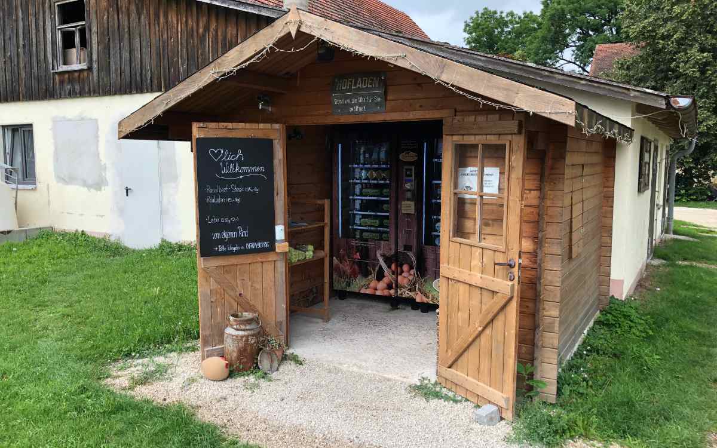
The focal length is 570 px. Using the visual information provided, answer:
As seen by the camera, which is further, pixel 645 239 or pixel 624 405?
pixel 645 239

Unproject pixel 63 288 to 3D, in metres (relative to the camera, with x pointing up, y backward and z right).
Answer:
(-0.92, -7.99, -4.18)

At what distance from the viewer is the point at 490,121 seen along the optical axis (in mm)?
4203

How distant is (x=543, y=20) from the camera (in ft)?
118

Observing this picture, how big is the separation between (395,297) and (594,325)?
2.36 m

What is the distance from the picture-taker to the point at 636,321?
656 centimetres

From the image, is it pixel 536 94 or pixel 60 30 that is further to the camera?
pixel 60 30

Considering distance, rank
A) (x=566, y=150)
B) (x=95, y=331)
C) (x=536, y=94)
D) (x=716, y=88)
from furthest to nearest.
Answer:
(x=716, y=88)
(x=95, y=331)
(x=566, y=150)
(x=536, y=94)

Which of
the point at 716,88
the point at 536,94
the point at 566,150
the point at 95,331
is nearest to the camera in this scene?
the point at 536,94

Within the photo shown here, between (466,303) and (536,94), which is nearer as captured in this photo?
(536,94)

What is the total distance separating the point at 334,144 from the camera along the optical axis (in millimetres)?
7156

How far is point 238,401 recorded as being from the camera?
15.3 feet

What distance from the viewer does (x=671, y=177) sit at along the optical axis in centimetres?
1485

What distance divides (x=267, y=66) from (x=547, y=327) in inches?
129

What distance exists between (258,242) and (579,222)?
9.90 feet

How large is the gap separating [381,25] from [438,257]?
7941 mm

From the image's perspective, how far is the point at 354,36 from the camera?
164 inches

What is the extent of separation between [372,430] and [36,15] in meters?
12.0

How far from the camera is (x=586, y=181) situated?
5.48 metres

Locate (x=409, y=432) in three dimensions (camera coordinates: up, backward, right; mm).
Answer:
(-1524, -4137, 374)

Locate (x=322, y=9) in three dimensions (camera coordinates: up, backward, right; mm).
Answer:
(3855, -10172, -651)

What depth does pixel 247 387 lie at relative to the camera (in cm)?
490

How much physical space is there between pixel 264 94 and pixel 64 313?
376 cm
